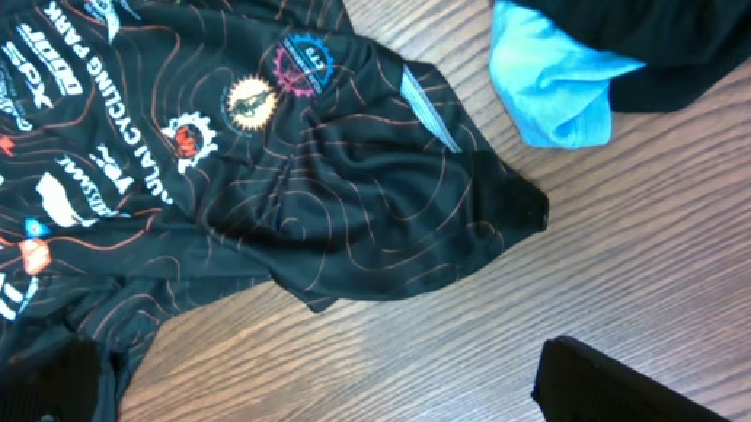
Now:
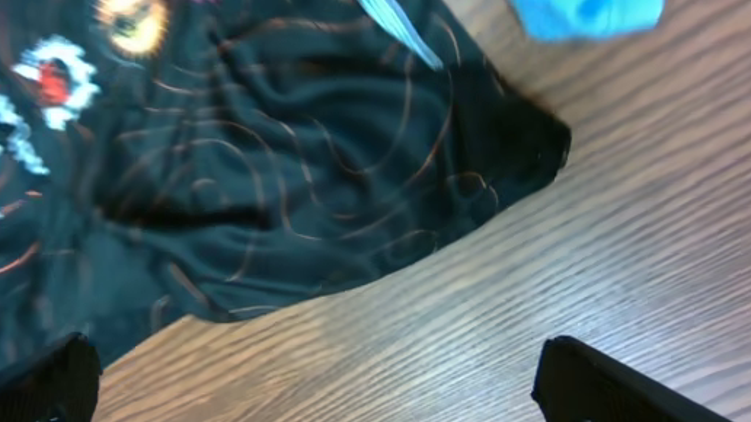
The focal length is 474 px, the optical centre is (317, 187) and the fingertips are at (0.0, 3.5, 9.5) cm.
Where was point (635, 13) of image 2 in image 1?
[593, 135]
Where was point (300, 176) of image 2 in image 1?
[361, 219]
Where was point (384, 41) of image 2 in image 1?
[426, 136]
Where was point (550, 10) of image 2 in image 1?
[538, 129]
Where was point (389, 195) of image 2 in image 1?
[424, 237]
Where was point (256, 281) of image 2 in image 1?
[325, 292]
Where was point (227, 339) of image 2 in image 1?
[285, 349]
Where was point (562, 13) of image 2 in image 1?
[545, 132]
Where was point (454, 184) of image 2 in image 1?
[472, 229]
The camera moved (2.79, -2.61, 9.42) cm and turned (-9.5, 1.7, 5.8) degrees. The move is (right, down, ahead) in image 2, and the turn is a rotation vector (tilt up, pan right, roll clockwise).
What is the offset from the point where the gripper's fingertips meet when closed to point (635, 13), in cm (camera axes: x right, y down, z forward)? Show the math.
Match in image 1: (593, 135)
Lens distortion: small
With the camera's turn undone = (593, 135) rotated by (9.5, -1.7, -5.8) degrees = (574, 27)
Parallax in x = 574 − 635 = -61 px
Pixels from centre = 574 − 317 = 257 px
Depth = (focal length × move right − pixels from centre × move ahead) ÷ parallax = (474 × 2.79 − 257 × 9.42) ÷ (-61) = (1322.46 − 2420.94) ÷ (-61) = -1098.48 ÷ (-61) = 18.0 cm
Right of the camera ≈ 12.2 cm
Down from the camera ≈ -6.7 cm
Offset = (right, down, depth) − fingertips = (12.2, -6.7, 18.0) − (0.0, 3.5, 9.5) = (12.2, -10.2, 8.5) cm
Between the fingers? no
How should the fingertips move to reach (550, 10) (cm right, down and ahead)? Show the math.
Match in image 1: (538, 129)
Lens distortion: small
With the camera's turn undone = (538, 129) rotated by (9.5, -1.7, -5.8) degrees = (518, 26)
Parallax in x = 518 − 550 = -32 px
Pixels from centre = 518 − 317 = 201 px
Depth = (focal length × move right − pixels from centre × move ahead) ÷ parallax = (474 × 2.79 − 201 × 9.42) ÷ (-32) = (1322.46 − 1893.42) ÷ (-32) = -570.96 ÷ (-32) = 17.8 cm
Right of the camera ≈ 8.9 cm
Down from the camera ≈ -6.7 cm
Offset = (right, down, depth) − fingertips = (8.9, -6.7, 17.8) − (0.0, 3.5, 9.5) = (8.9, -10.2, 8.3) cm
Between the fingers? no
